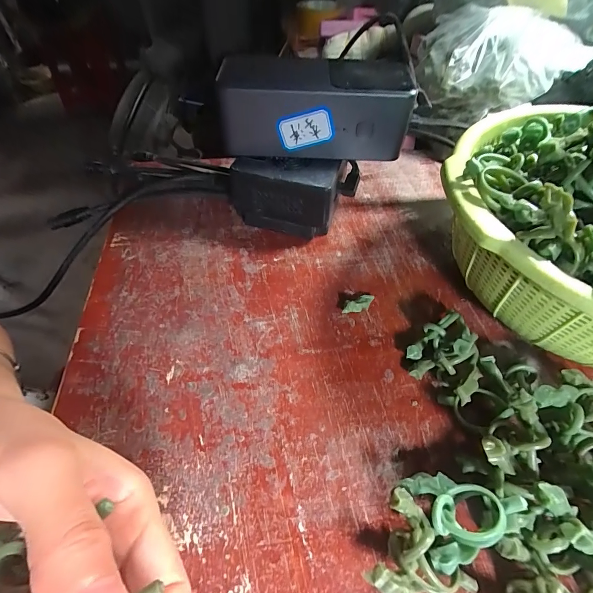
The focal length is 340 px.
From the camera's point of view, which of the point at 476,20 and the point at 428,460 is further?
the point at 476,20

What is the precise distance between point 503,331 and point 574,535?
117 mm

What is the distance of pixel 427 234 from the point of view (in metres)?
0.282

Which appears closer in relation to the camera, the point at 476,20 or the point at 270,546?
the point at 270,546

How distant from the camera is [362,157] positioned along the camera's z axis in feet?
0.819

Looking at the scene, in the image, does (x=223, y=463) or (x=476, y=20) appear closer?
(x=223, y=463)

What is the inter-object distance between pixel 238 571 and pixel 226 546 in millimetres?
11

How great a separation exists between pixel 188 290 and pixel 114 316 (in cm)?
5.0

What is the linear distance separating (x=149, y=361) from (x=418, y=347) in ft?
0.534

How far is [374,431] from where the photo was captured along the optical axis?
18.2cm

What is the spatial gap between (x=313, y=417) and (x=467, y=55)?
332 mm

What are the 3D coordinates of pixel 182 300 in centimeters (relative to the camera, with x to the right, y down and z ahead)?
(-7.9, 0.3, 23.1)

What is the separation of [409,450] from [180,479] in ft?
0.385

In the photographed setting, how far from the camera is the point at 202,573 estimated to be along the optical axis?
144mm

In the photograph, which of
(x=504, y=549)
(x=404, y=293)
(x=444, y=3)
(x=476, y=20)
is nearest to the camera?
(x=504, y=549)

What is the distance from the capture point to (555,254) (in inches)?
6.16

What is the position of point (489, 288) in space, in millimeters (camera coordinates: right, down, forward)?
(110, -5, 192)

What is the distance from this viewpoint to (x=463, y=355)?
184 mm

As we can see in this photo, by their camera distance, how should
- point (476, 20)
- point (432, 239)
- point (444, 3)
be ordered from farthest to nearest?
point (444, 3) → point (476, 20) → point (432, 239)

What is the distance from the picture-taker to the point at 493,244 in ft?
0.519

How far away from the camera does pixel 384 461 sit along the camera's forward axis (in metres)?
0.173

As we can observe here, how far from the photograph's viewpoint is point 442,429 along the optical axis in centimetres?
18.3

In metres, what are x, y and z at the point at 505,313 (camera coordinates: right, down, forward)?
(0.119, 0.009, 0.190)
